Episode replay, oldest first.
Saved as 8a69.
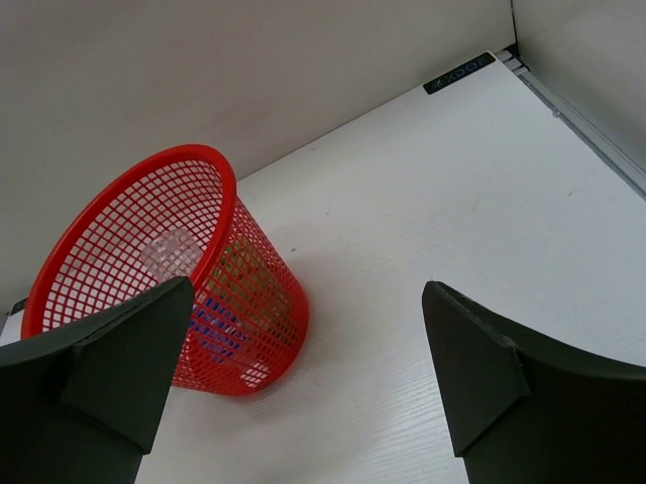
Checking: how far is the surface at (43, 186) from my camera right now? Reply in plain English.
The z-distance from the camera to the surface at (43, 186) is 68.4 centimetres.
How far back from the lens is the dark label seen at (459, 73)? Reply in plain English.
The dark label seen at (459, 73) appears at a camera distance of 62.3 centimetres.
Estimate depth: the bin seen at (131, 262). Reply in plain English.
The distance between the lens and the bin seen at (131, 262) is 50.0 centimetres.
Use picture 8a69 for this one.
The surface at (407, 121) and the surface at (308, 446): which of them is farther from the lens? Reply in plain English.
Of the surface at (407, 121) and the surface at (308, 446), the more remote from the camera is the surface at (407, 121).
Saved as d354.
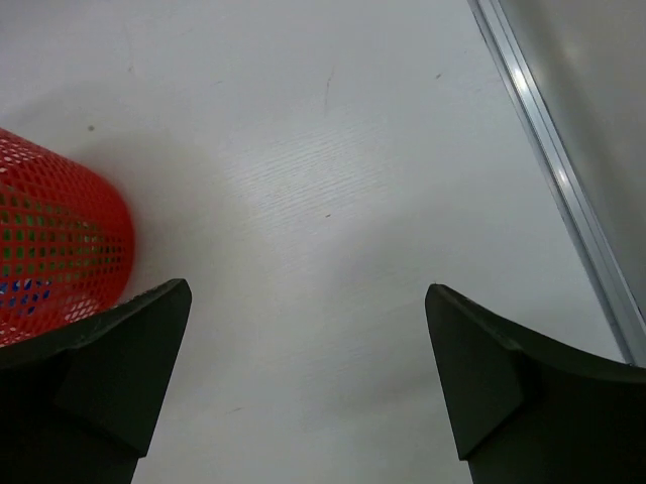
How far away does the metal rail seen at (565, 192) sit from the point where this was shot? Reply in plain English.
The metal rail seen at (565, 192) appears at a camera distance of 34.5 centimetres.
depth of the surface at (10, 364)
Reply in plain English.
From where the picture was taken, the surface at (10, 364) is about 7.0 centimetres away.
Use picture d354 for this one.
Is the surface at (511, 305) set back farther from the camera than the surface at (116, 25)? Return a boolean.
false
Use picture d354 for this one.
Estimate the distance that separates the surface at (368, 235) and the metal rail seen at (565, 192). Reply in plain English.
The estimated distance from the metal rail seen at (565, 192) to the surface at (368, 235) is 17.8 centimetres.
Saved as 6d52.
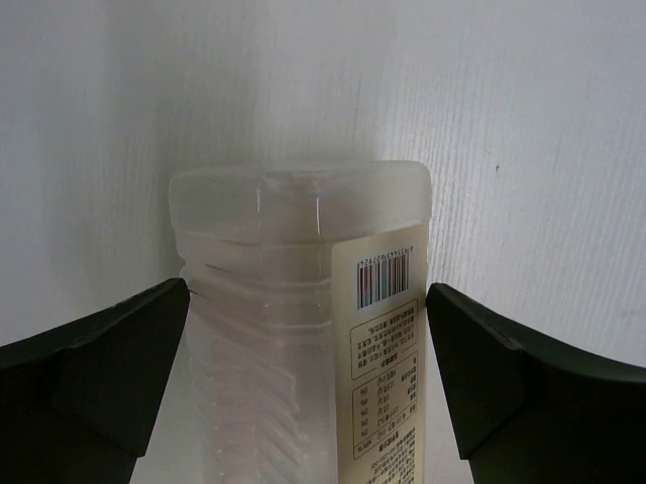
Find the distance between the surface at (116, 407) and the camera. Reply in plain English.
The depth at the surface at (116, 407) is 10.0 centimetres.
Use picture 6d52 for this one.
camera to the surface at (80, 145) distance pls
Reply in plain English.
The distance between the camera and the surface at (80, 145) comes out to 19.3 centimetres.
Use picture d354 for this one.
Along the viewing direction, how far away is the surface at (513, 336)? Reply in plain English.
The surface at (513, 336) sits 9.2 centimetres from the camera.
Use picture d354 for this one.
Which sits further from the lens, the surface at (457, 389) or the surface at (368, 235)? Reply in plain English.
Of the surface at (368, 235) and the surface at (457, 389), the one with the larger depth is the surface at (368, 235).
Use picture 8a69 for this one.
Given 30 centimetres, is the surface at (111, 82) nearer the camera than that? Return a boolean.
false
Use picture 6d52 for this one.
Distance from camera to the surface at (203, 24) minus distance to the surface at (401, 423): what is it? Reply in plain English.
With the surface at (401, 423) set to zero depth, the surface at (203, 24) sits at 3.8 centimetres.
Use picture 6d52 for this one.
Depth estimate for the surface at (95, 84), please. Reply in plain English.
The estimated depth of the surface at (95, 84) from the camera is 18.7 centimetres.
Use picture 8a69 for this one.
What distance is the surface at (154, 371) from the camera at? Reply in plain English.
The distance between the lens and the surface at (154, 371) is 12.0 centimetres.
